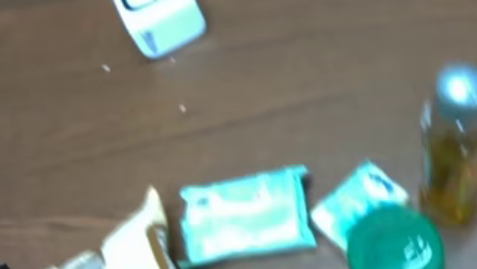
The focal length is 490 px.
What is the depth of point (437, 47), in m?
0.52
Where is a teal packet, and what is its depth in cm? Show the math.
Pixel: (246, 212)
Opposite edges: (182, 227), (304, 206)
Size in pixels = √((304 - 182)² + (227 - 206)²) = 124 px
Real size ≈ 11.8 cm
Distance from the camera = focal length · real size / size in pixels = 490 · 11.8 / 124 = 46.6 cm
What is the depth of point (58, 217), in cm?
52.0
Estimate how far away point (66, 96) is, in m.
0.63
